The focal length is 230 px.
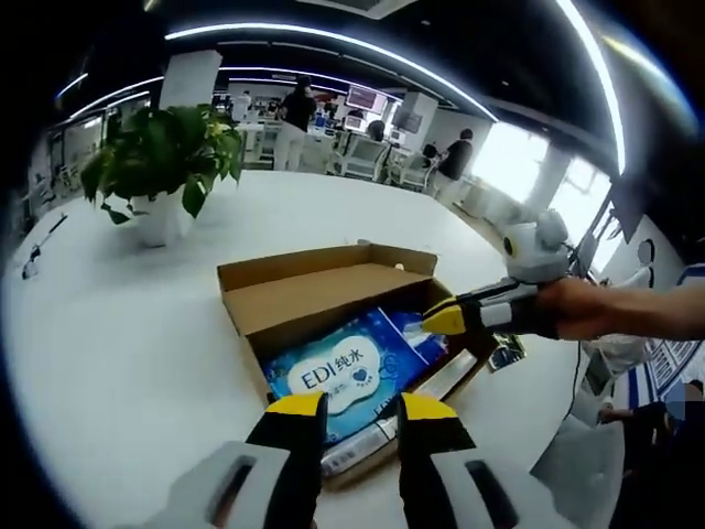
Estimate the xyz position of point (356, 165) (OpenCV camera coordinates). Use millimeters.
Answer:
(-77, -1416, 2464)

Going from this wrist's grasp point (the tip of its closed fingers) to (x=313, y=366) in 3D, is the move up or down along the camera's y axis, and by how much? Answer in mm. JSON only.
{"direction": "down", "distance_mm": 38}

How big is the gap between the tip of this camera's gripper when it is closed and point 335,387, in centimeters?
12.3

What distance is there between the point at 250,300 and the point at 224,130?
37.2 cm

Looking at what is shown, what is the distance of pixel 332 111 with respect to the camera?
4899 millimetres

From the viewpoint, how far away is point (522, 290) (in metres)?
0.201

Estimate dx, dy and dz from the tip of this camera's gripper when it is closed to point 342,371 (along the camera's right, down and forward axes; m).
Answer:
(-0.020, 0.044, 0.118)

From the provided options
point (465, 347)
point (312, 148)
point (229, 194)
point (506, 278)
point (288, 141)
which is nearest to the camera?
point (506, 278)

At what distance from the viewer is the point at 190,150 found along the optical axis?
259 millimetres

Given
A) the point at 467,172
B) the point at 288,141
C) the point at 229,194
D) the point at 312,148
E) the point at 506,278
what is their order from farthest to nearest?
the point at 467,172
the point at 312,148
the point at 288,141
the point at 229,194
the point at 506,278

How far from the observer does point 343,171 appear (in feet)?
8.095

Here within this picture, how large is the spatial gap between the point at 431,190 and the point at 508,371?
10.954ft

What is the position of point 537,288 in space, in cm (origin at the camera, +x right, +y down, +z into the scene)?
(18.0, 0.2, 19.0)

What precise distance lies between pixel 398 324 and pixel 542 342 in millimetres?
486

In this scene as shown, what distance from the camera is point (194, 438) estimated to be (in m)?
0.160

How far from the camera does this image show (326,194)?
0.755m

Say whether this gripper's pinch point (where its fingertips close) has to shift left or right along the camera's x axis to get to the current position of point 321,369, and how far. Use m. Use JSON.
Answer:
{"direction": "left", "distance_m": 0.043}

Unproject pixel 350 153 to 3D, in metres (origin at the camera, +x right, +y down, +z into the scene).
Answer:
(-0.137, -1.506, 2.324)

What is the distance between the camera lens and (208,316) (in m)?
0.283

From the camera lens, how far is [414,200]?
3.398ft

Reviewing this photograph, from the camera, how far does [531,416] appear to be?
29.4 cm

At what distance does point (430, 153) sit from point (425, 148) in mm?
94

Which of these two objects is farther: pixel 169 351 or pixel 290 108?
pixel 290 108

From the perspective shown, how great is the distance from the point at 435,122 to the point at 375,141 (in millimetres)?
3912

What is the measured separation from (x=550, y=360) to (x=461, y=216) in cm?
401.7

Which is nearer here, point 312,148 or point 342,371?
point 342,371

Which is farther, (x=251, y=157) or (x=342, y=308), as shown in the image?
(x=251, y=157)
